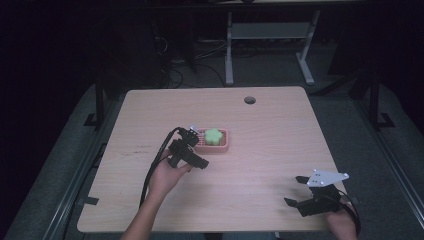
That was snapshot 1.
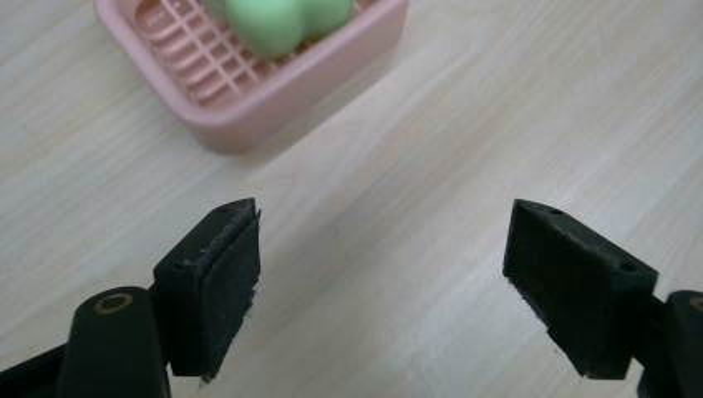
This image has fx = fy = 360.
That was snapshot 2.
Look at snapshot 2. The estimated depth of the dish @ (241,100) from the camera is 140 mm.
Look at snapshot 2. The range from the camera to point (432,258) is 169 mm.
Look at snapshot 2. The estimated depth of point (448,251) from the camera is 170 mm.
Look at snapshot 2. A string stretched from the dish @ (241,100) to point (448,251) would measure 113 mm.
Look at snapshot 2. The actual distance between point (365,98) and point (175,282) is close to 136 mm.
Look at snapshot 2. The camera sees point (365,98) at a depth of 178 mm.
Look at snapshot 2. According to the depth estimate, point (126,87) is 170 mm from the camera.
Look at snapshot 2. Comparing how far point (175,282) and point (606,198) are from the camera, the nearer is point (175,282).
